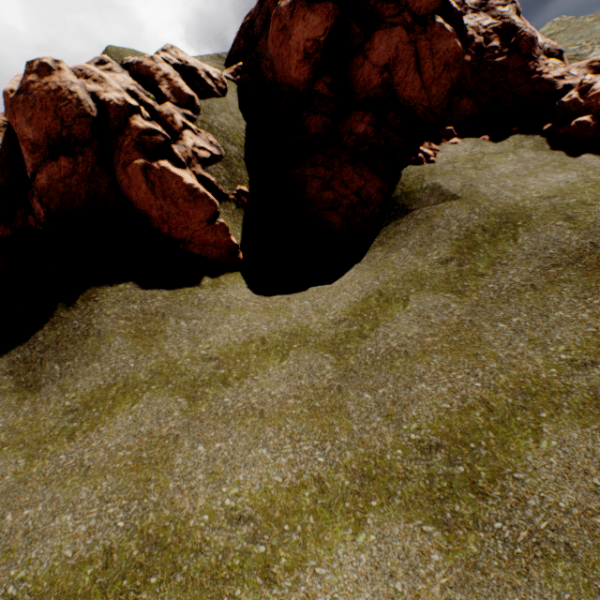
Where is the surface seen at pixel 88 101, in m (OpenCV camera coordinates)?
(-5.35, -5.01, 7.59)

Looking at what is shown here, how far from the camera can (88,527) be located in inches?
177

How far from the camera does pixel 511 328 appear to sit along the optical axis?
5.81 m

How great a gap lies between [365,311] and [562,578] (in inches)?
193

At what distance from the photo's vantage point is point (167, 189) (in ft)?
26.9

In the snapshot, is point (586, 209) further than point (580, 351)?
Yes

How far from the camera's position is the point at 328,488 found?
4.64 m

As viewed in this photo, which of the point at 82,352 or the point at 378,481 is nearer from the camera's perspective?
the point at 378,481

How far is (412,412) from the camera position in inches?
206

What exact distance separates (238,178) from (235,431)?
26.9 ft

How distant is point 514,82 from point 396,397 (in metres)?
12.3

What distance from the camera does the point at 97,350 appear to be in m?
7.16

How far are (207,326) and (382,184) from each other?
283 inches

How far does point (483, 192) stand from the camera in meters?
8.10

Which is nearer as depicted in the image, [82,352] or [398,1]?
[82,352]

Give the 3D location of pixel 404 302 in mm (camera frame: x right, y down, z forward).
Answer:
(2393, 54, 6867)

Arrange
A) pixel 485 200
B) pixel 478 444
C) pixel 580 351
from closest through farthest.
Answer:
pixel 478 444
pixel 580 351
pixel 485 200

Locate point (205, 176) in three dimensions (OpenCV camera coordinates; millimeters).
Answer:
(-2969, -3885, 9453)

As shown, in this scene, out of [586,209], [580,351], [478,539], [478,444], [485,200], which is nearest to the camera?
[478,539]

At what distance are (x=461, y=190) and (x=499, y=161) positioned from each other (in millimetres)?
2450

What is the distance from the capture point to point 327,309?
7.60 metres

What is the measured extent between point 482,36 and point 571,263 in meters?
10.2

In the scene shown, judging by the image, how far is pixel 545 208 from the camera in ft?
23.4
